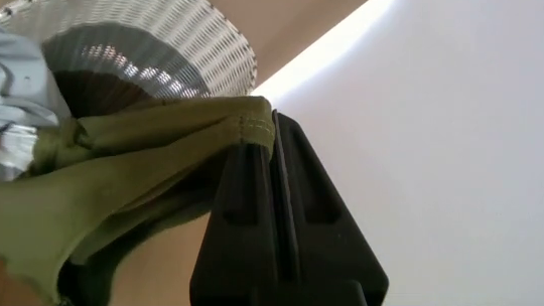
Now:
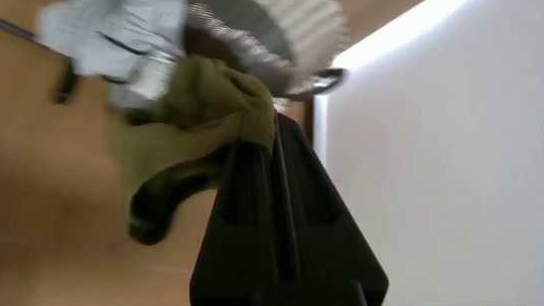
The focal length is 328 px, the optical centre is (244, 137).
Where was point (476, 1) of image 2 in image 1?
[377, 28]
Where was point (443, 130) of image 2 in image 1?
[364, 156]
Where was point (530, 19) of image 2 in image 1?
[425, 45]
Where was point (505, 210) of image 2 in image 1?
[429, 234]
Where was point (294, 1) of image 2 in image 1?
[201, 38]
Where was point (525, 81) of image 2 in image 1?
[429, 103]
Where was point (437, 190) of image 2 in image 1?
[366, 218]
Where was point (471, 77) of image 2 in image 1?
[383, 101]
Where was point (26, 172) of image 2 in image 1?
out of view
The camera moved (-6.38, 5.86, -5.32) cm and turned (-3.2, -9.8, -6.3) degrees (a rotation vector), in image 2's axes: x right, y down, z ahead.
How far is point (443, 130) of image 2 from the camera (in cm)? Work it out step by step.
Match in image 1: (364, 156)
Lens distortion: small
Without the rotation = (364, 156) rotated by (3.2, 9.8, 6.3) degrees = (430, 156)
Disparity in y = 156 - 130 = 26 px
Pixels from centre = 156 - 137 = 19 px
Depth = (focal length × move down - pixels from centre × move ahead) / disparity = (328 × 5.86 - 19 × (-5.32)) / 26 = (1922.08 - (-101.08)) / 26 = 2023.16 / 26 = 77.8 cm
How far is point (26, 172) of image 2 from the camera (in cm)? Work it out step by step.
Match in image 1: out of view, so can't triangulate
Depth by eye ≈ 63.2 cm
